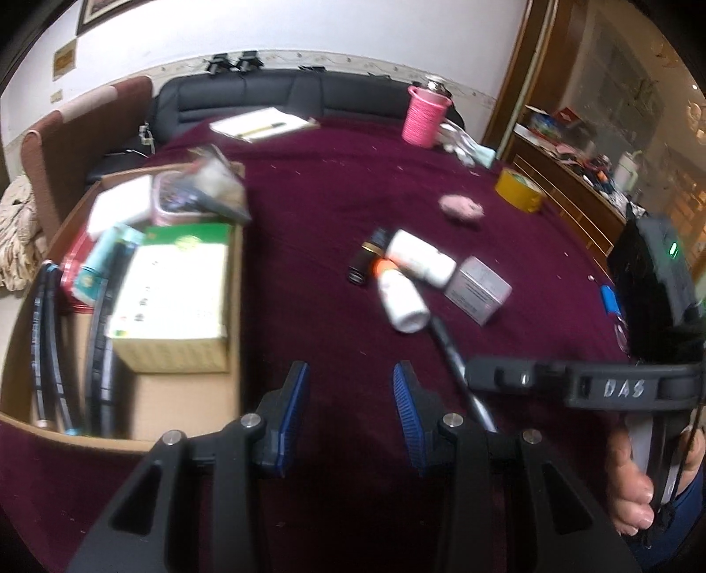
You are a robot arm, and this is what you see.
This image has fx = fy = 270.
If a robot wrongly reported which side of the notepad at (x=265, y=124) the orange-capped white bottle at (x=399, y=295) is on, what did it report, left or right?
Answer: left
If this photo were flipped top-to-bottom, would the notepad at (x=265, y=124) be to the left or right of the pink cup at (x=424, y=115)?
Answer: left
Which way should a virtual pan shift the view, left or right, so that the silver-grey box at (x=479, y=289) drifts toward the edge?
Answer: left
